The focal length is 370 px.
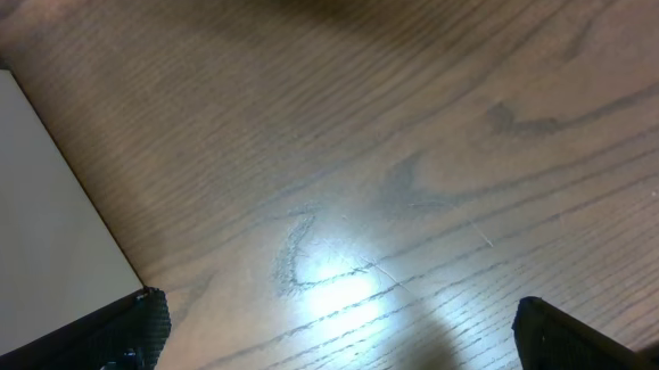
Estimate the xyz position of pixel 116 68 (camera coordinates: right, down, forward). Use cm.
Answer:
(-13.0, -7.1, 22.7)

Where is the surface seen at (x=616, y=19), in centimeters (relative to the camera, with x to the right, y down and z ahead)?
(16.1, -9.2, 20.1)

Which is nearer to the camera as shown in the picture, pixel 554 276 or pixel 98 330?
pixel 98 330

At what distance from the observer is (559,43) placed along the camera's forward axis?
20.6 centimetres

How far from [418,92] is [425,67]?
0.015 metres

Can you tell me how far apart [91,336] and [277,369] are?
0.724 feet

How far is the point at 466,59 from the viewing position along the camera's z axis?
0.695 ft

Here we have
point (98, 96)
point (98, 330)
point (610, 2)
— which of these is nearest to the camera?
point (98, 330)

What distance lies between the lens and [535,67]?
0.689ft

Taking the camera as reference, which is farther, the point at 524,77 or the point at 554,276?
the point at 554,276

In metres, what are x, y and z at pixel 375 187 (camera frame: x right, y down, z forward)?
(0.029, 0.001, 0.232)

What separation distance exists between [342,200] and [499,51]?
12.8 centimetres

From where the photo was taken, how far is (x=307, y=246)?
24.4 centimetres

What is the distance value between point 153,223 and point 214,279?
55mm

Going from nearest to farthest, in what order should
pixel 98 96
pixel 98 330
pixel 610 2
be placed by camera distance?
pixel 98 330
pixel 610 2
pixel 98 96

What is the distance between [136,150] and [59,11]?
0.091 metres

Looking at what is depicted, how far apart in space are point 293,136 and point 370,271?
0.335 ft

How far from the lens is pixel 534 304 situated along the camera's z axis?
0.085 m

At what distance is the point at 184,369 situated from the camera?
272mm

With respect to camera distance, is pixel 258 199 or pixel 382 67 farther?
pixel 258 199

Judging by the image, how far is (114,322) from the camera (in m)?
0.078

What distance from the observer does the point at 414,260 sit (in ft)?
0.792

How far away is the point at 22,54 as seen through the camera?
229mm
